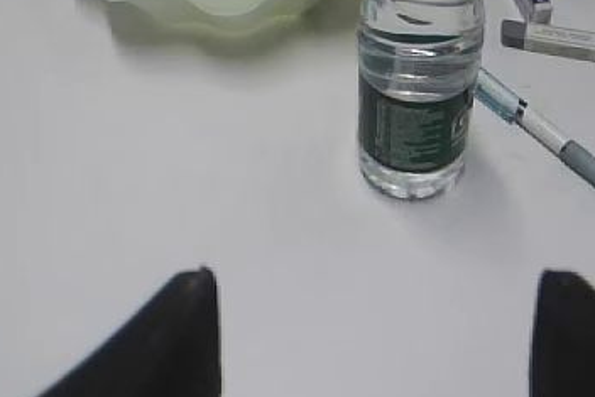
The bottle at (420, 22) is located 24.2 cm from the end effector's fingertips.
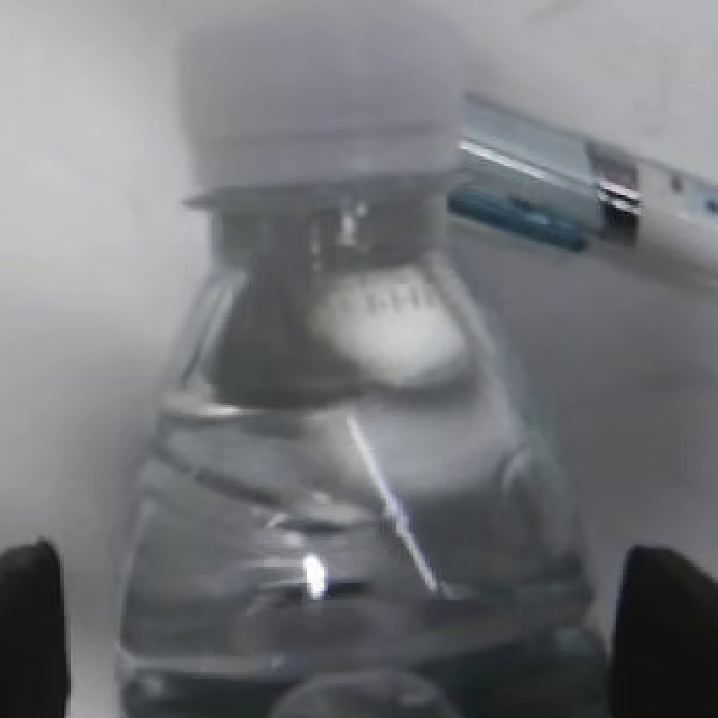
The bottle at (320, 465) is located 2.6 cm from the end effector's fingertips.
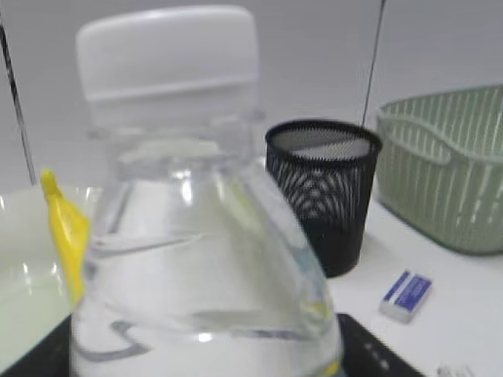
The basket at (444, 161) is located 30.3 cm from the end effector's fingertips.
